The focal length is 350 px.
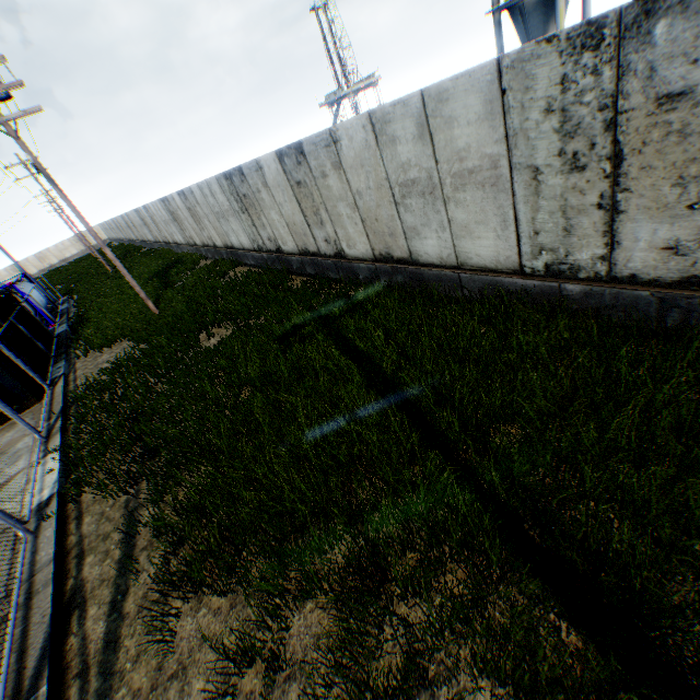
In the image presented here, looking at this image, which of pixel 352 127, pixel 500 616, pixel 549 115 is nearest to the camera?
pixel 500 616

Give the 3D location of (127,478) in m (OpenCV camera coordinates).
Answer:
(-4.08, 2.36, 6.42)

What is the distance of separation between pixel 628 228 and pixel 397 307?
13.1 ft

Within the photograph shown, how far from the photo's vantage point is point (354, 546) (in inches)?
152

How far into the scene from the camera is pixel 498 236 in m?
5.66

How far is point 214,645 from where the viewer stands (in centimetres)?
351

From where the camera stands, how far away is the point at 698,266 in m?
4.00

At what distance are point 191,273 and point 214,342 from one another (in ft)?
32.6

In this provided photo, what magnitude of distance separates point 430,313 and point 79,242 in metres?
82.4

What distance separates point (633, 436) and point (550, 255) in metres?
2.81

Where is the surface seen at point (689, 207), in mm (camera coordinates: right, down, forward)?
(3642, -1531, 3754)

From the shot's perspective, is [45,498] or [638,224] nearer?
[638,224]

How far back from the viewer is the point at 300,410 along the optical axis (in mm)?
5305

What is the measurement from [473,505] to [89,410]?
9767 millimetres

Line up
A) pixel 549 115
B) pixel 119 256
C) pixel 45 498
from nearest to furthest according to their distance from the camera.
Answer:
pixel 549 115
pixel 45 498
pixel 119 256

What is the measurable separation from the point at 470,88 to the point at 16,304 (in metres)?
21.0

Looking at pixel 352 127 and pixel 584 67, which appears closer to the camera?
pixel 584 67

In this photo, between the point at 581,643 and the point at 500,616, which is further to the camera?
the point at 500,616

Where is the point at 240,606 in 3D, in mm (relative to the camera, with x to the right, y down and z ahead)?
(-1277, 2980, 4066)

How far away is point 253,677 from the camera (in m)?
3.47

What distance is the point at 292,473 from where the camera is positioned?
4.69m

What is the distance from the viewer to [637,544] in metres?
2.85

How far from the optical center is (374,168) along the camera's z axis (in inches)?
265
